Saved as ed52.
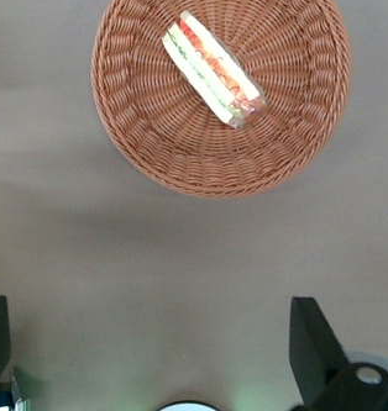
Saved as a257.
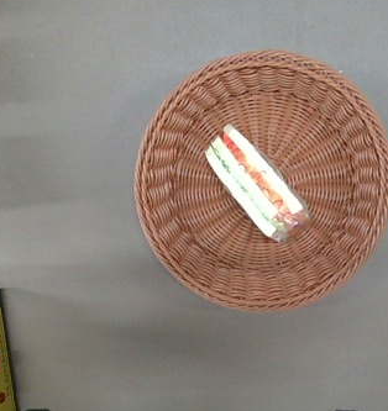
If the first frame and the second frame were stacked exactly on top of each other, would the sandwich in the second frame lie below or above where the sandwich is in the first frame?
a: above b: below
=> b
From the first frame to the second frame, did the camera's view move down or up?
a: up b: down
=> a
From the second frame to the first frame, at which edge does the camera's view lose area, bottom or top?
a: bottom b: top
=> b
